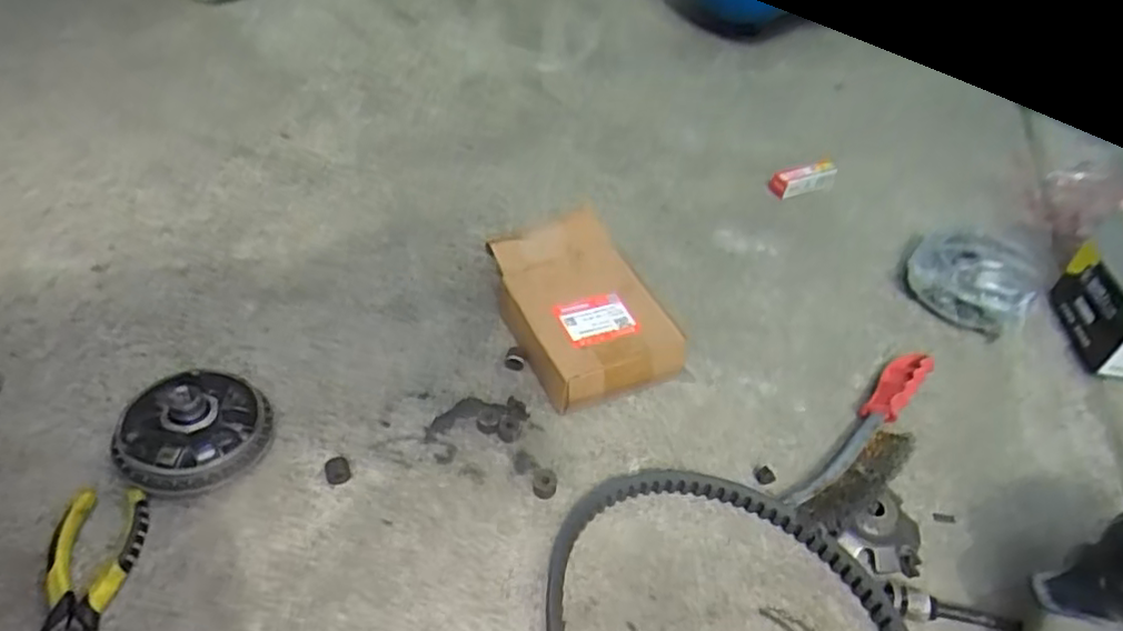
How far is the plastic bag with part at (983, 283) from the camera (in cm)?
74.0
